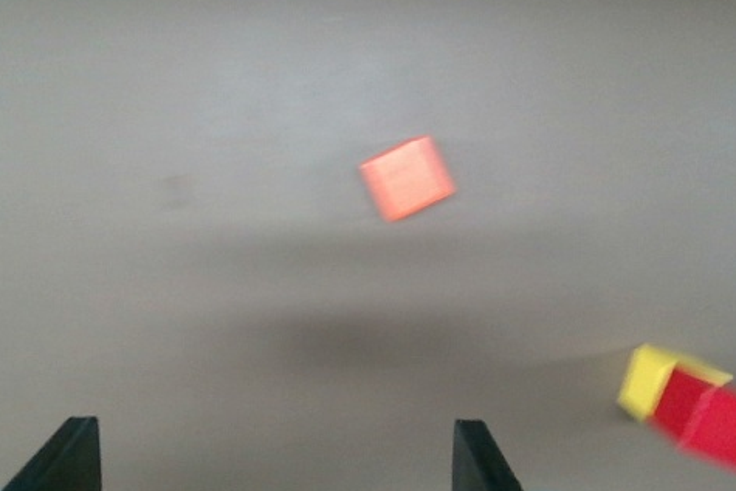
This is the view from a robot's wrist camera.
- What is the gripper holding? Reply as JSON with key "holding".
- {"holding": null}
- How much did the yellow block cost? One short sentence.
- I can't tell its price from the photo.
- Would lining up on the red block @ 724,426 mean heading right?
- Yes.
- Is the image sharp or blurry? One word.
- Blurry
